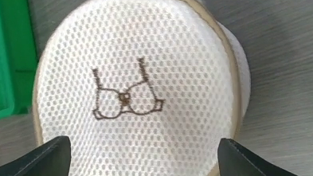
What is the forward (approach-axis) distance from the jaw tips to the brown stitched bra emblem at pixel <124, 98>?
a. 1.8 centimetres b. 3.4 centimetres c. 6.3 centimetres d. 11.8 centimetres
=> c.
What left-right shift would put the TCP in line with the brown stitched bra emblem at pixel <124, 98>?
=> left: 1.5 centimetres
